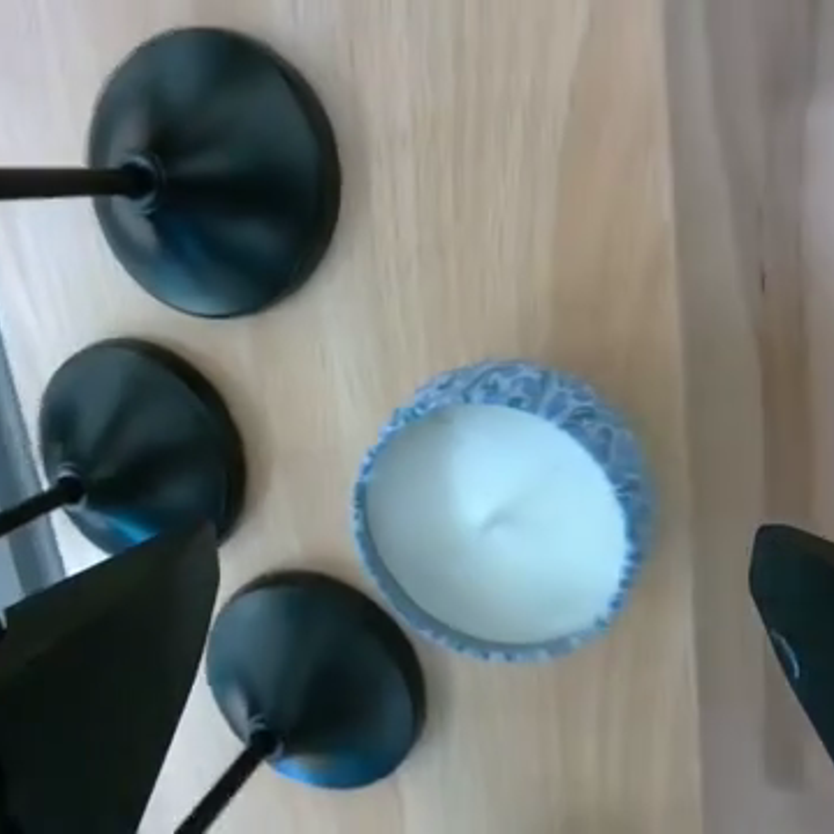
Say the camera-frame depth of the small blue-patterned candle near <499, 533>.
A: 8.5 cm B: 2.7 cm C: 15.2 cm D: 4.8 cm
C
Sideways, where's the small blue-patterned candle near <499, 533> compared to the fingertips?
Right by 0.5 cm.
